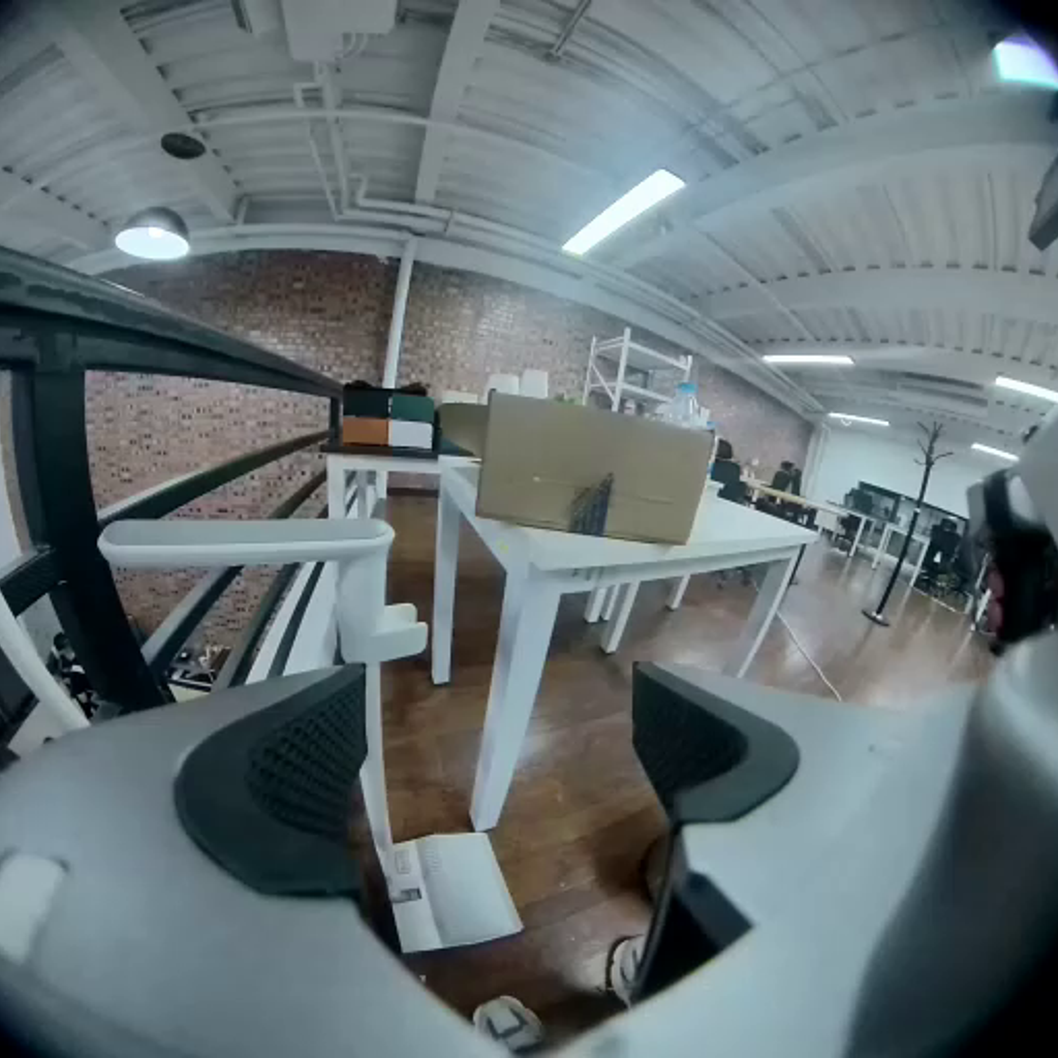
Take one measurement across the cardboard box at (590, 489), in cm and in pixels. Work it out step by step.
Real size ≈ 12.8 cm
Edges: (585, 533), (602, 410)
Size in the image = √((602 - 585)² + (533 - 410)²) = 124 px
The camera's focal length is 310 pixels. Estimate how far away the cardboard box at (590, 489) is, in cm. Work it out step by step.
Depth = focal length · real size / size in the image = 310 · 12.8 / 124 = 32.0 cm
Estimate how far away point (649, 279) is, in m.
2.963
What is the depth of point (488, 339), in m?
2.937
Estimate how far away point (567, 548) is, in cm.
29.9
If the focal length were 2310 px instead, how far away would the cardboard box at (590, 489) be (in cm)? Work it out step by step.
Depth = focal length · real size / size in the image = 2310 · 12.8 / 124 = 238.5 cm
